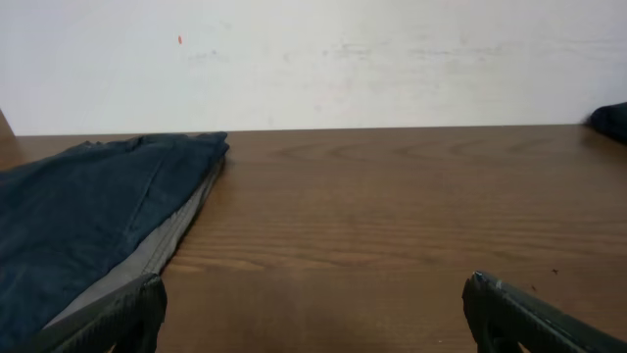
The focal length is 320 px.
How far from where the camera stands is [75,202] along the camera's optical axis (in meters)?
0.331

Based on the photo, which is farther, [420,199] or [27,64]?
[27,64]

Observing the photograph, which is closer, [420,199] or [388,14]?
[420,199]

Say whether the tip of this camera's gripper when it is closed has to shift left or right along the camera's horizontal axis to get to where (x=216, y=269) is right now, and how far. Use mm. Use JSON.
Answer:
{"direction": "left", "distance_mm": 99}

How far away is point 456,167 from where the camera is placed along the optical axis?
1.606 ft

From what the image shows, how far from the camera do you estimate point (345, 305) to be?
283 mm

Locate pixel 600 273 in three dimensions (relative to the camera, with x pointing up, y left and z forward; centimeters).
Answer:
(-9.4, -28.0, 31.0)

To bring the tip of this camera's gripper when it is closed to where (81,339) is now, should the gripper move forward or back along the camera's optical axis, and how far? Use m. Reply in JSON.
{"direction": "back", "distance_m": 0.032}

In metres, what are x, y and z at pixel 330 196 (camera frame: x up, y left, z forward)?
(-0.026, -0.020, 0.428)

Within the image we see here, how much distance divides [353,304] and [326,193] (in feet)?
0.577

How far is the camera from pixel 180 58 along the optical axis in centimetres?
54.9

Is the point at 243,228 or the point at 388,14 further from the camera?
the point at 388,14

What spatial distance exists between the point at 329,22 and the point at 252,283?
43.0 centimetres

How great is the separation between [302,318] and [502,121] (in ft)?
1.865

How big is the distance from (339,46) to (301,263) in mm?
385

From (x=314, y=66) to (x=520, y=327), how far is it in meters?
0.545

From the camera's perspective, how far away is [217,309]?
11.04 inches

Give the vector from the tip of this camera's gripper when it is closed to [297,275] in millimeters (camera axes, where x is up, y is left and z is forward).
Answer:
(-62, 17, 217)

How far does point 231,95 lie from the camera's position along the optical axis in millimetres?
585

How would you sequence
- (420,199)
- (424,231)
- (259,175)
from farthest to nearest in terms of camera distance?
(259,175)
(420,199)
(424,231)

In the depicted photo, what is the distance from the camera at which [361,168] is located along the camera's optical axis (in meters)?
0.492

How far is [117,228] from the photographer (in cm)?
32.2

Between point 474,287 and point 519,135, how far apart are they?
607 millimetres

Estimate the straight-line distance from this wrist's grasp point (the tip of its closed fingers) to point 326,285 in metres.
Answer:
0.218

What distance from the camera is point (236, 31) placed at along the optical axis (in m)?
0.530

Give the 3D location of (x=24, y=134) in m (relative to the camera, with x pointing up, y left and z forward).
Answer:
(0.082, 0.564, 0.610)

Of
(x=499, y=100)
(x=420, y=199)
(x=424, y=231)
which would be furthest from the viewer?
(x=499, y=100)
